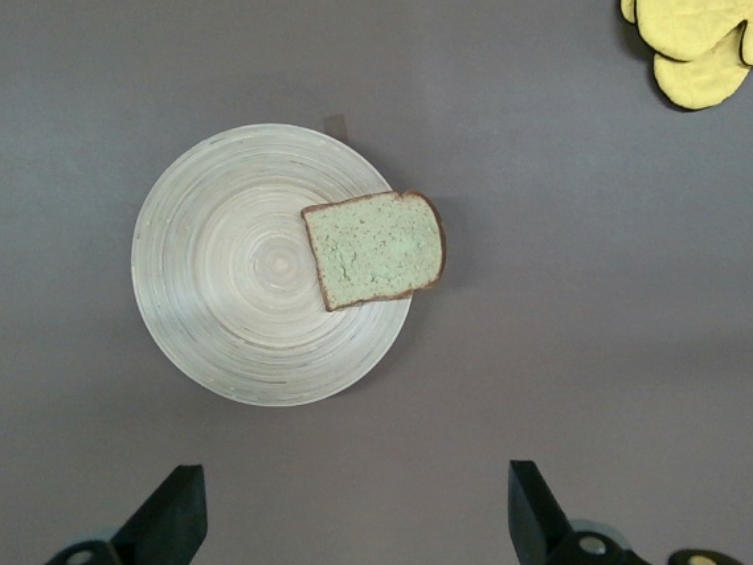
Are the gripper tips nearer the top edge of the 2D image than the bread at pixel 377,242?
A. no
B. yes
A.
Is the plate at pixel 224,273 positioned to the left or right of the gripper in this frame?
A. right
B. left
B.
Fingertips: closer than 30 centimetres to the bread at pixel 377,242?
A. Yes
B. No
B.
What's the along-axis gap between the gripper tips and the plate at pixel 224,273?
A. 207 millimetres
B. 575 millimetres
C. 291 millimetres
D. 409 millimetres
D.
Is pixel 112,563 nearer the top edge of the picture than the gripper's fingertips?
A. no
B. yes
A.
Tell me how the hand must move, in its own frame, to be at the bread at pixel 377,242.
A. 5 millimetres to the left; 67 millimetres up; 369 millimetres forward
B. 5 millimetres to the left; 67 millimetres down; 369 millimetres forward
A.
